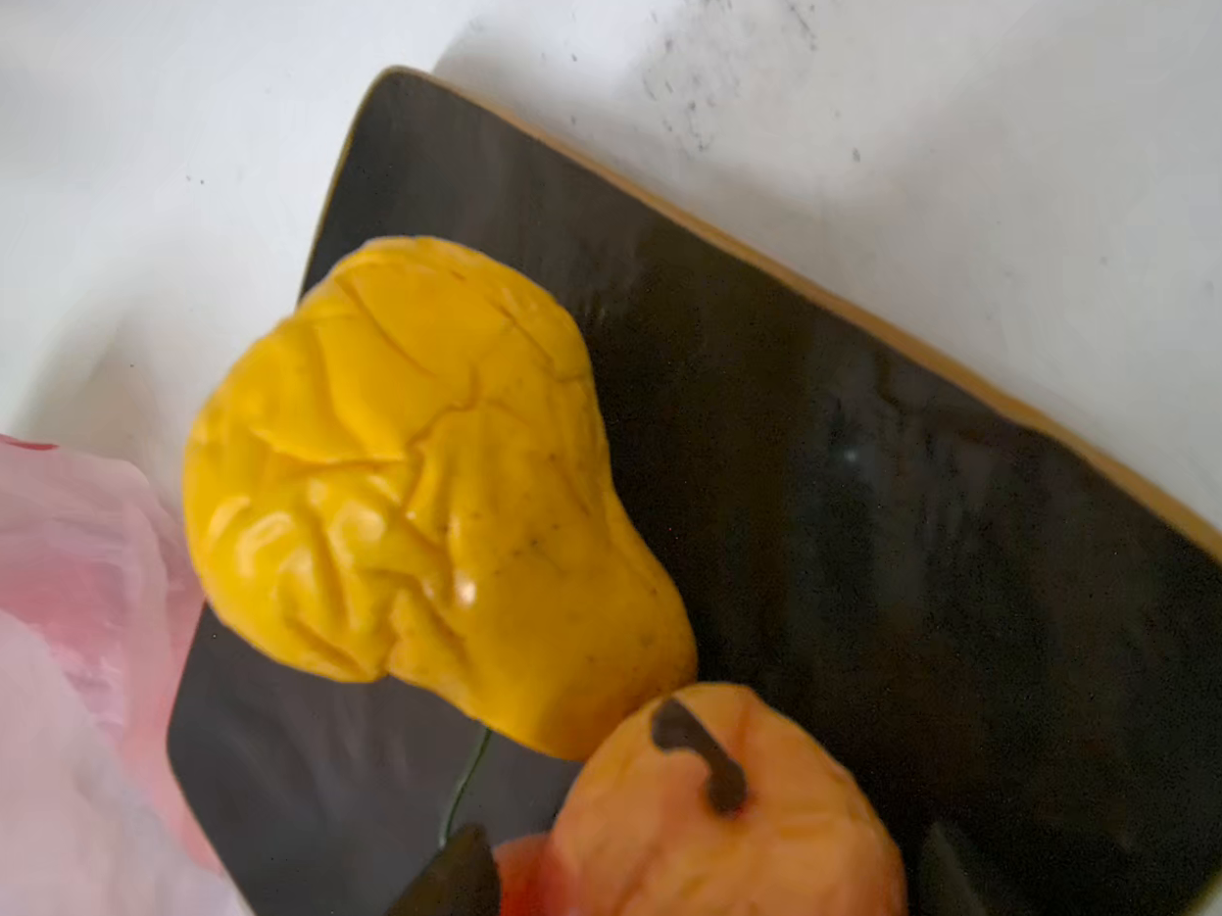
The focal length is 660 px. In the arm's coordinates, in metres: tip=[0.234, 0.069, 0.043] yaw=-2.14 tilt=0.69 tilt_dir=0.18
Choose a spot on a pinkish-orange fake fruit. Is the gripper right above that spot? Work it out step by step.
Pinkish-orange fake fruit: pixel (722, 864)
Where the gripper would land: (700, 860)
Gap right in the image ≈ 0.010 m
Gap up in the image ≈ 0.009 m
Image right, in the arm's axes = (cos(yaw), sin(yaw)) = (cos(-2.14), sin(-2.14)) = (-0.539, -0.842)
Image up, in the arm's axes = (-sin(yaw), cos(yaw)) = (0.842, -0.539)
Move = gap right * image right + gap up * image up = 0.010 * (-0.539, -0.842) + 0.009 * (0.842, -0.539) = (0.002, -0.013) m
Goal = tip + move = (0.234, 0.069) + (0.002, -0.013) = (0.236, 0.056) m
Distance to move = sqrt(0.002^2 + (-0.013)^2) = 0.013 m
Lined up (within 0.02 m)? 0.013 < 0.02, so yes
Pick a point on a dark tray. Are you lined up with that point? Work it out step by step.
Dark tray: pixel (1062, 681)
Where the gripper would land: (700, 860)
Gap right in the image ≈ 0.045 m
Gap up in the image ≈ 0.026 m
Image right, in the arm's axes = (cos(yaw), sin(yaw)) = (cos(-2.14), sin(-2.14)) = (-0.539, -0.842)
Image up, in the arm's axes = (-sin(yaw), cos(yaw)) = (0.842, -0.539)
Move = gap right * image right + gap up * image up = 0.045 * (-0.539, -0.842) + 0.026 * (0.842, -0.539) = (-0.002, -0.052) m
Goal = tip + move = (0.234, 0.069) + (-0.002, -0.052) = (0.232, 0.017) m
Distance to move = sqrt((-0.002)^2 + (-0.052)^2) = 0.052 m
Lined up (within 0.02 m)? 0.052 >= 0.02, so no
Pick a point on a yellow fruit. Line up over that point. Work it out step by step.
Yellow fruit: pixel (415, 538)
Where the gripper would land: (700, 860)
Gap right in the image ≈ -0.024 m
Gap up in the image ≈ 0.044 m
Image right, in the arm's axes = (cos(yaw), sin(yaw)) = (cos(-2.14), sin(-2.14)) = (-0.539, -0.842)
Image up, in the arm's axes = (-sin(yaw), cos(yaw)) = (0.842, -0.539)
Move = gap right * image right + gap up * image up = -0.024 * (-0.539, -0.842) + 0.044 * (0.842, -0.539) = (0.050, -0.004) m
Goal = tip + move = (0.234, 0.069) + (0.050, -0.004) = (0.284, 0.065) m
Distance to move = sqrt(0.050^2 + (-0.004)^2) = 0.050 m
Lined up already (within 0.02 m)? 0.050 >= 0.02, so no
